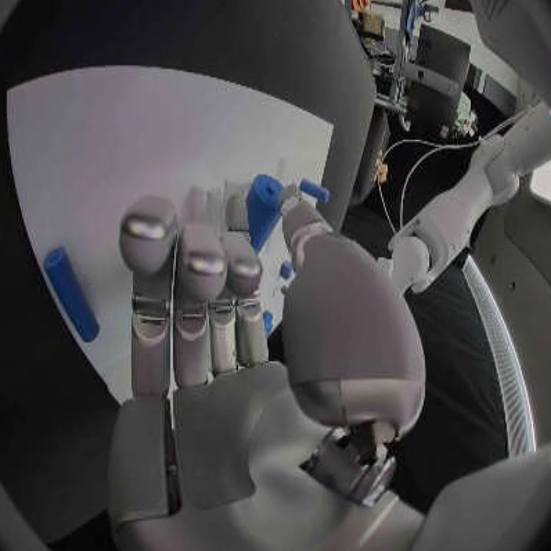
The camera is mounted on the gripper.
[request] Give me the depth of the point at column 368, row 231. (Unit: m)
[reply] 2.048 m
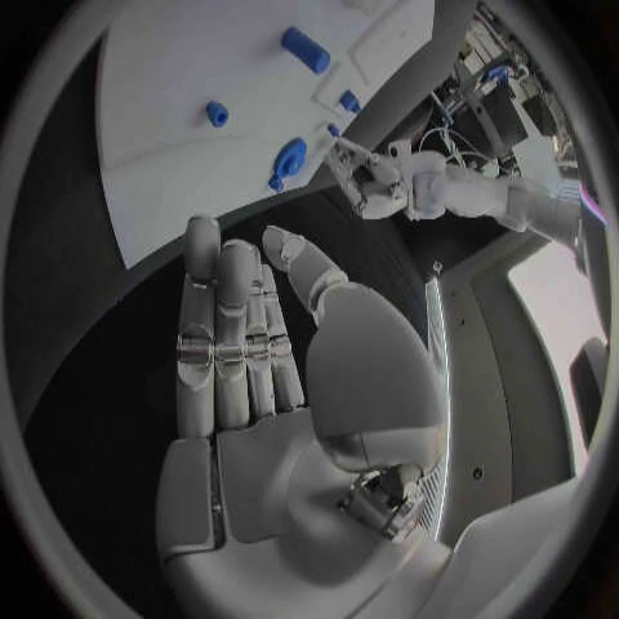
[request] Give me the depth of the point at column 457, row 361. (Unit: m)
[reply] 1.471 m
